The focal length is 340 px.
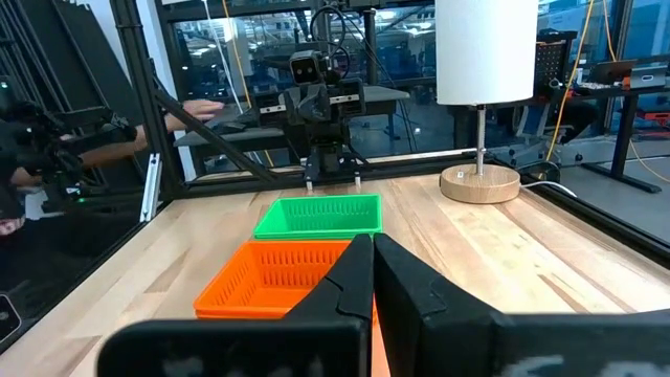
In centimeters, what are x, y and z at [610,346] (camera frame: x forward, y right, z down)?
(3.4, 2.8, 1.6)

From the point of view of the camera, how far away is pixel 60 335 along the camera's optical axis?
359 mm

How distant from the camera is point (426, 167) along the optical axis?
0.774 m

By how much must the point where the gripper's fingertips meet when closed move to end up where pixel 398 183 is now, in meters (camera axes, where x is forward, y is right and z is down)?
(0.618, 0.110, -0.027)

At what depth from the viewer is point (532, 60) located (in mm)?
533

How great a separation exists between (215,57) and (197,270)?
3.412m

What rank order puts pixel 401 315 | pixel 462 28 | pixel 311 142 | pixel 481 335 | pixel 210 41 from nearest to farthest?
pixel 481 335 → pixel 401 315 → pixel 462 28 → pixel 311 142 → pixel 210 41

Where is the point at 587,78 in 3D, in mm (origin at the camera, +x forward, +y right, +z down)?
(2668, 1957, -874)

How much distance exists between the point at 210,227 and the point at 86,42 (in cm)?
279.1

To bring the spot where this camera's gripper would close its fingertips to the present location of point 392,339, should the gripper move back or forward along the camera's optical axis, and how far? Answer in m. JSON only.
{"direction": "back", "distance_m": 0.030}

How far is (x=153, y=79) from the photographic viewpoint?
2.199ft

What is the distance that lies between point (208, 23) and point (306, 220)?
3477mm

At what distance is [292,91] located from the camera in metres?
0.562

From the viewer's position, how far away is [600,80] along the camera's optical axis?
261.2cm

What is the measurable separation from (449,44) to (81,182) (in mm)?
830

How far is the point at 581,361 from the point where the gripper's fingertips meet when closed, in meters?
0.076

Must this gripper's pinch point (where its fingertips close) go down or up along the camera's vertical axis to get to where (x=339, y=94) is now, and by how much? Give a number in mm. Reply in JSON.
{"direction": "up", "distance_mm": 177}

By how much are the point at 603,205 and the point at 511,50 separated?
2.557 metres

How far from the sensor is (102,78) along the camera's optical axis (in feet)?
8.473

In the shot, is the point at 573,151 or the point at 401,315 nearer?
the point at 401,315

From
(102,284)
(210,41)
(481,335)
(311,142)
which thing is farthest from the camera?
(210,41)

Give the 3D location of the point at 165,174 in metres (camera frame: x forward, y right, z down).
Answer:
(0.727, -0.381, -0.029)

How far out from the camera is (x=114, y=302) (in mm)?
407

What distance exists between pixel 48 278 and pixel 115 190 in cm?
36.1

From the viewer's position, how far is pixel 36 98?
2227mm

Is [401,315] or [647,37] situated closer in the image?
[401,315]
